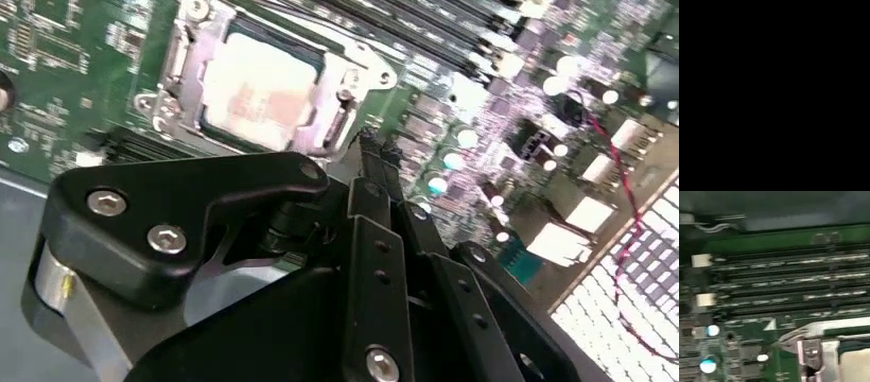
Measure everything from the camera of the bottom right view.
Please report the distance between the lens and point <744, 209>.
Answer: Point <744, 209> sits about 14.9cm away.
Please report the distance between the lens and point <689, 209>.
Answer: Point <689, 209> sits about 13.9cm away.
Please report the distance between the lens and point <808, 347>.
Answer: Point <808, 347> sits about 19.6cm away.
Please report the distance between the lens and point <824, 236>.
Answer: Point <824, 236> sits about 19.7cm away.
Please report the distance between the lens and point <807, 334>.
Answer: Point <807, 334> sits about 19.8cm away.
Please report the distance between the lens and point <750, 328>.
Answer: Point <750, 328> sits about 20.0cm away.
